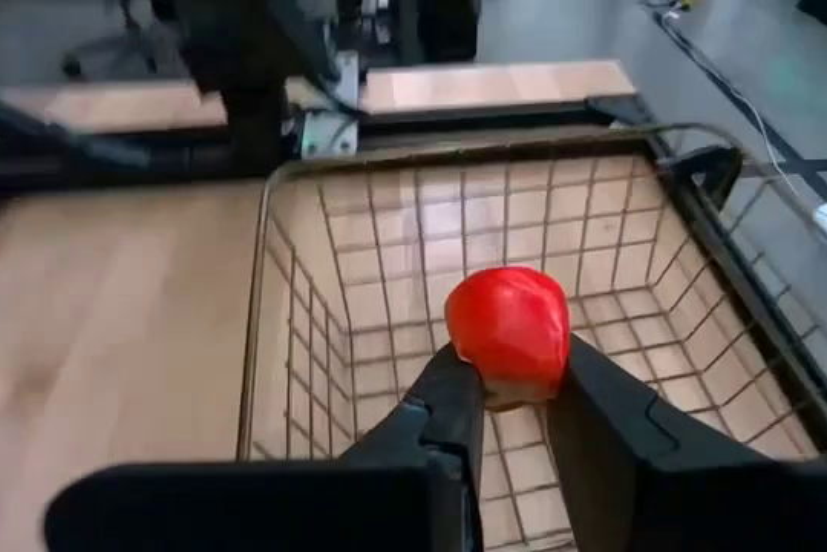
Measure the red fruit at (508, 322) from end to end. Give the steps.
True size ≈ 2.6 cm
Endpoints: (498, 268), (523, 402)
Size in the image = √((523 - 498)² + (402 - 268)²) = 136 px
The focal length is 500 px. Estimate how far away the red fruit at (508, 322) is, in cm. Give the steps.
Distance from the camera = focal length × true size / size in the image = 500 × 2.6 / 136 = 9.6 cm
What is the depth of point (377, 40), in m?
2.20
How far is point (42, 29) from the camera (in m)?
2.51
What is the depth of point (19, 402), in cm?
32.0
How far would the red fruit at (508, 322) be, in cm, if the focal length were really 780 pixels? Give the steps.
Distance from the camera = focal length × true size / size in the image = 780 × 2.6 / 136 = 14.9 cm
